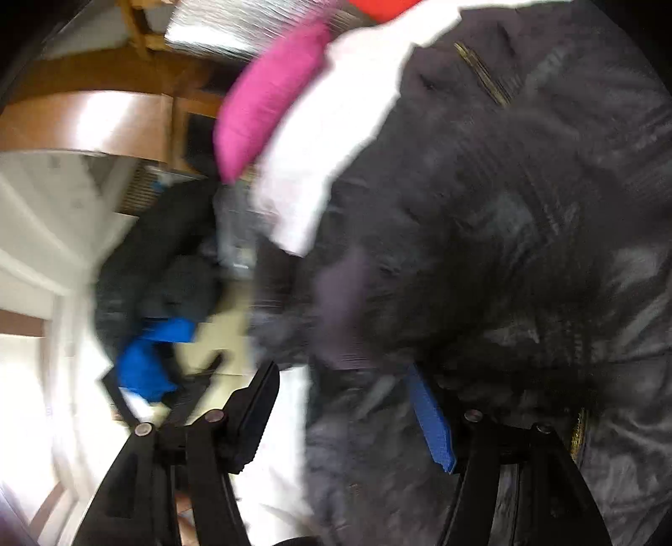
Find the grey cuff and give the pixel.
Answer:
(340, 302)

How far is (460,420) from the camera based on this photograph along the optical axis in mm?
68

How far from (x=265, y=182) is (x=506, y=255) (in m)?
0.592

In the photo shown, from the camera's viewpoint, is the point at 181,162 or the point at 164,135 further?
the point at 181,162

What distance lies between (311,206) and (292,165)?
0.539 ft

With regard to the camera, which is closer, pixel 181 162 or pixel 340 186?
pixel 340 186

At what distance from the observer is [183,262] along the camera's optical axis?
0.587 metres

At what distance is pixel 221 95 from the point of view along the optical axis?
594 millimetres

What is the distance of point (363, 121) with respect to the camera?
0.309m

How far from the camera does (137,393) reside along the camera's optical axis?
1.690 ft

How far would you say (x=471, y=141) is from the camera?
0.407 feet

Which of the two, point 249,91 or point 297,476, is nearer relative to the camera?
point 297,476

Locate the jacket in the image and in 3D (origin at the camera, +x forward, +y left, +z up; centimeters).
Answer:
[525, 230], at (9.5, -8.7, 3.0)

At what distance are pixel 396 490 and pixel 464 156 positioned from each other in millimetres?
215

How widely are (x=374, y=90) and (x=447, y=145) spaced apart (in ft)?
0.879

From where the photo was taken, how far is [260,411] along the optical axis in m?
0.086

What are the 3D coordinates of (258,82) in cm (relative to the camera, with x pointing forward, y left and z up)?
(34.9, 15.8, 40.9)

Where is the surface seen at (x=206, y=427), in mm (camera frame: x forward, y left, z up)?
(65, 42, -42)

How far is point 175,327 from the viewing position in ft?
2.031
